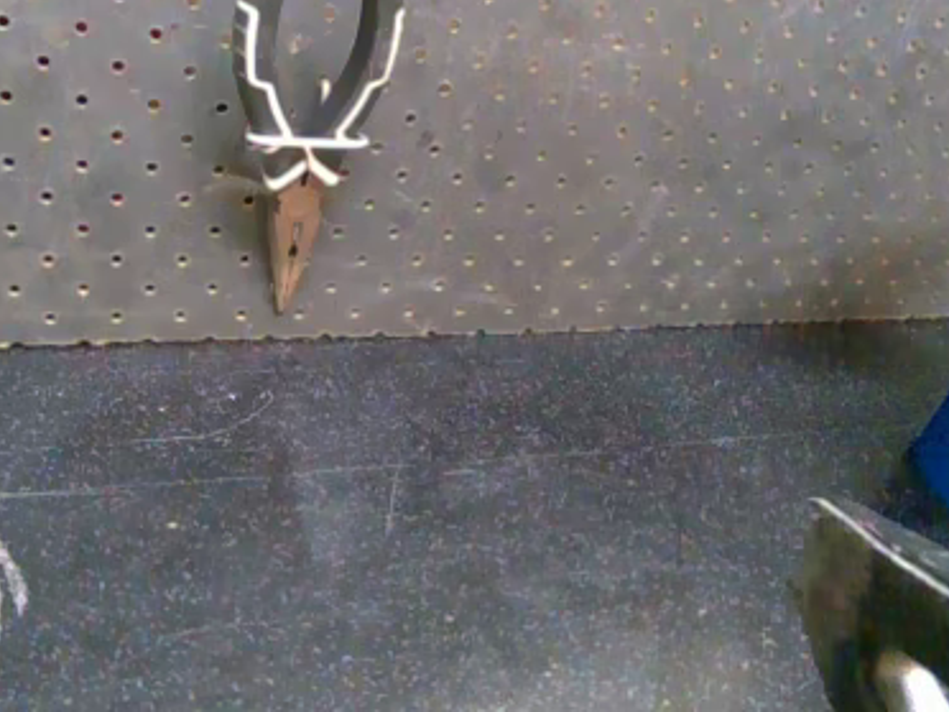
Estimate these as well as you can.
Distance the end effector must still advance to come level with the pliers?
[A] 222mm [B] 373mm [C] 627mm
Answer: [A] 222mm
The pliers, left or right of the fingertips, and how much?
[A] left by 43mm [B] right by 43mm
Answer: [A] left by 43mm
